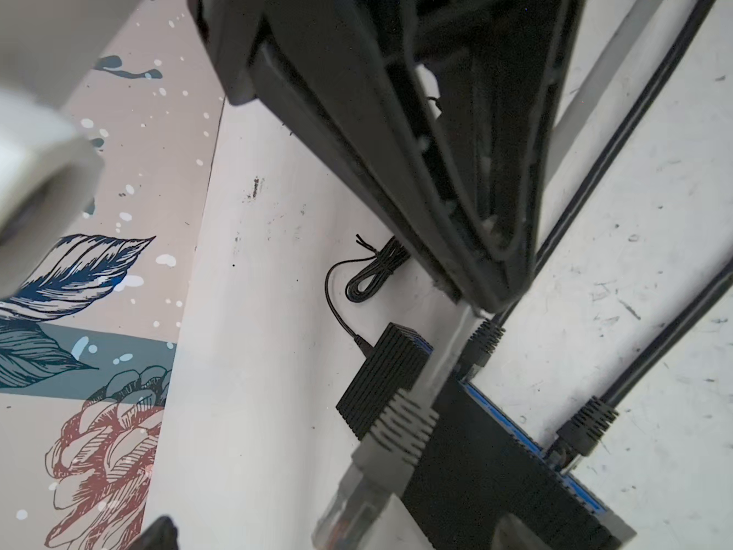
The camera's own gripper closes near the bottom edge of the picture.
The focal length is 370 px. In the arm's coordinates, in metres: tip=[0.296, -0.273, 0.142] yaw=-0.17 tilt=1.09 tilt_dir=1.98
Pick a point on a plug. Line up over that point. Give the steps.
Plug: at (346, 522)
Where the gripper would land: (328, 534)
Offset right in the image ≈ 0.007 m
Offset up in the image ≈ 0.003 m
Image right, in the arm's axes = (cos(yaw), sin(yaw)) = (cos(-0.17), sin(-0.17)) = (0.986, -0.169)
Image up, in the arm's axes = (-sin(yaw), cos(yaw)) = (0.169, 0.986)
Move = offset right × image right + offset up × image up = 0.007 × (0.986, -0.169) + 0.003 × (0.169, 0.986) = (0.007, 0.002) m
Target = tip + move = (0.296, -0.273) + (0.007, 0.002) = (0.303, -0.271) m
Distance to move = √(0.007² + 0.002²) = 0.007 m
Lined up to begin with (within 0.02 m)? 0.007 < 0.02, so yes
